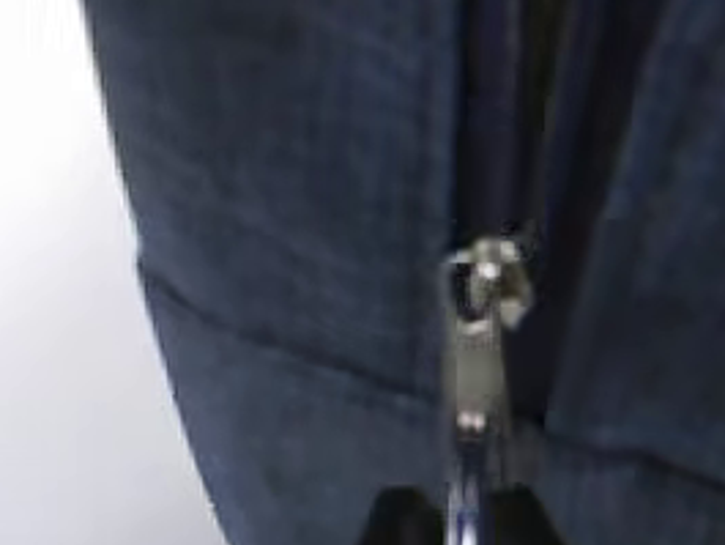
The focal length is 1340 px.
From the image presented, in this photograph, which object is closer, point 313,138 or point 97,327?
point 313,138

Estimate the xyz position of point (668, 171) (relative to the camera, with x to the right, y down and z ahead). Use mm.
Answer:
(21, -7, 90)

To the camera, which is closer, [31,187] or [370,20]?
[370,20]

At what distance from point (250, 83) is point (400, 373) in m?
0.034

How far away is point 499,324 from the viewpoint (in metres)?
0.113

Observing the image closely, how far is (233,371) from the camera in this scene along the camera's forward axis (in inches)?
5.72

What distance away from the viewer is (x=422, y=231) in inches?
4.51

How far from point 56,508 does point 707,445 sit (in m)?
0.155

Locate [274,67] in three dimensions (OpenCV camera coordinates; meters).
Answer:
(-0.007, -0.017, 0.111)

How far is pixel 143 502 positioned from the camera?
238 millimetres

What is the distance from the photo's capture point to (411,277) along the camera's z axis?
0.119 meters

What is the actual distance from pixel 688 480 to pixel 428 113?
0.138 ft

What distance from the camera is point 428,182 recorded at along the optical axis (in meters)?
0.110

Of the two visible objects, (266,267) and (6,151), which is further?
(6,151)

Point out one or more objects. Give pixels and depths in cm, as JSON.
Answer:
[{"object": "slider", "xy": [482, 338], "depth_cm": 11.5}]

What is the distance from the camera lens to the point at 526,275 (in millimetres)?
109

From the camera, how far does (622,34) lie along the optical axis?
8.7 cm

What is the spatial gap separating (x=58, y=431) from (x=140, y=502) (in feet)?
0.086
